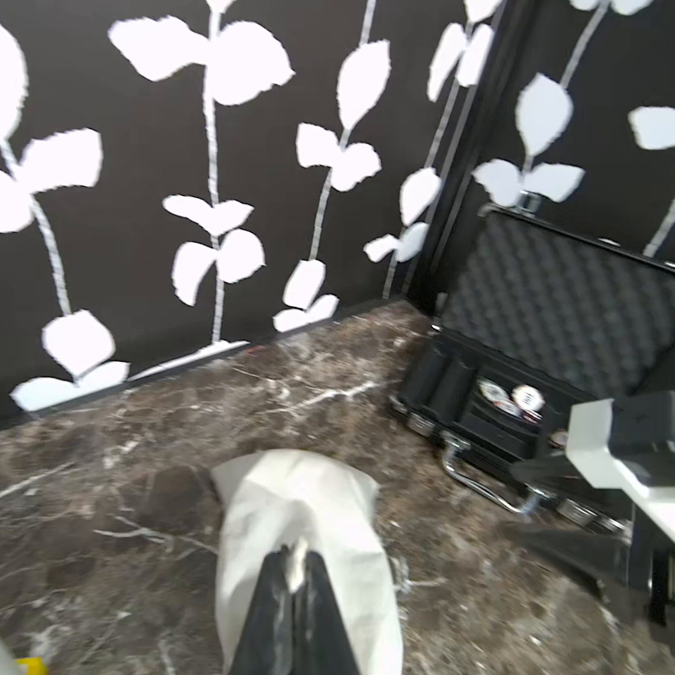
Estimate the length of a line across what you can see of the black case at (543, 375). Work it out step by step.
Real size ≈ 33.9 cm
Edges: (494, 475), (610, 242)
Size in pixels = √((610 - 494)² + (475 - 242)²) = 260 px
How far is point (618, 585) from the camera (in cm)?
21.6
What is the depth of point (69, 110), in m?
0.386
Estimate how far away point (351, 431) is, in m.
0.562
